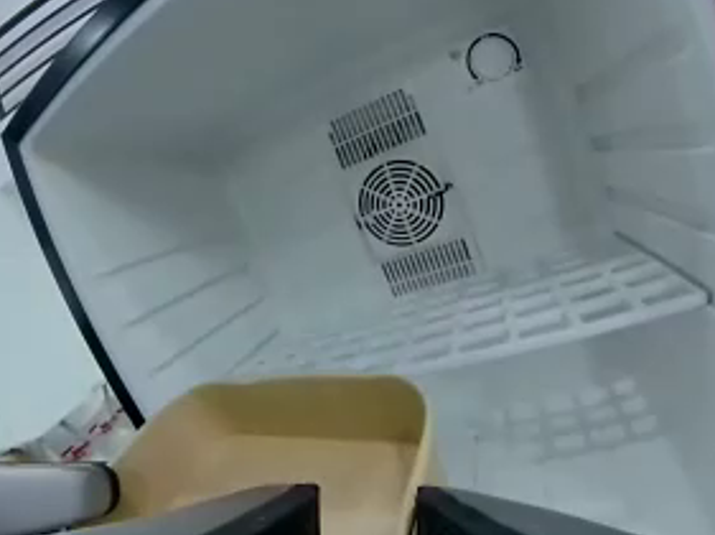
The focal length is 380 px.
the round fan vent at column 403, row 197 breadth	0.08 metres.
dist the round fan vent at column 403, row 197 to the fridge at column 522, row 98	0.14 metres.
